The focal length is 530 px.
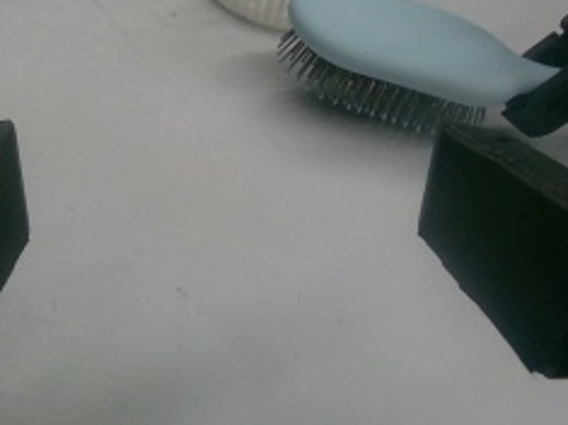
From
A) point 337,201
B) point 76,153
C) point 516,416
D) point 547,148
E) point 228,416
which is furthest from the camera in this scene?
point 547,148

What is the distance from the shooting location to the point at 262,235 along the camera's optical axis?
8.17 inches

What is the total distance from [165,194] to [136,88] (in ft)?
0.253

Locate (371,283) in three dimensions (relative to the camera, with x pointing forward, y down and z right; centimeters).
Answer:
(20.6, 2.6, 3.1)

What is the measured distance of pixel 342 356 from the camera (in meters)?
0.180

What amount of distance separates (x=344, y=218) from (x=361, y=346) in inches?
2.37

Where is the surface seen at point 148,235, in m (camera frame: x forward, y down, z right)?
(0.191, 0.009, -0.051)

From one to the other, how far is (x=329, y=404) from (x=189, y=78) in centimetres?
17.9

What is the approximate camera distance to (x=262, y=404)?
0.524 ft

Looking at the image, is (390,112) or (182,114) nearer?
(182,114)

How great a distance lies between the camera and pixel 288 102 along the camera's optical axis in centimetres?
28.0

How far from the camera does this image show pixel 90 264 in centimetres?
17.5

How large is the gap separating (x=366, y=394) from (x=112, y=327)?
0.082 meters

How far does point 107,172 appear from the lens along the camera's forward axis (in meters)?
0.208

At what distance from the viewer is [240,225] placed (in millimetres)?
208

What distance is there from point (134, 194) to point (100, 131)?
4.2 cm

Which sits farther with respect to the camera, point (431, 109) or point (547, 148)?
point (547, 148)

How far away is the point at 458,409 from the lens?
17.8cm

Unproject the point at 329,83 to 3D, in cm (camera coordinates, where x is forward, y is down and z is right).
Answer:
(27.2, -6.6, 2.2)

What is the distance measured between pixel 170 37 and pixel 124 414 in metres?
0.224

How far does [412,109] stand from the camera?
0.929 ft

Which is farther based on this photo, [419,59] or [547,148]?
[547,148]

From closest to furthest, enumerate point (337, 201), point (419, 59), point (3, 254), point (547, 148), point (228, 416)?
1. point (3, 254)
2. point (228, 416)
3. point (337, 201)
4. point (419, 59)
5. point (547, 148)
